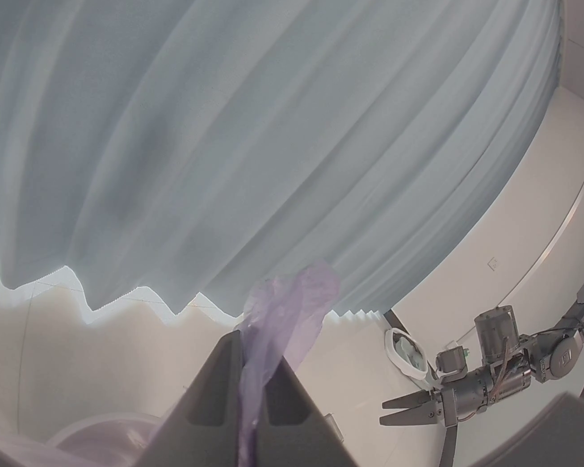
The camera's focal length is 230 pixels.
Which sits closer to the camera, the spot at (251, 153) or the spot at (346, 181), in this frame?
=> the spot at (251, 153)
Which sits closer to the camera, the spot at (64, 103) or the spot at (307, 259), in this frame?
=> the spot at (64, 103)
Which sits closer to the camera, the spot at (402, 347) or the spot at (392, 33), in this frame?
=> the spot at (392, 33)
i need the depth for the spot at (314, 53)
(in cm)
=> ~35.6 cm
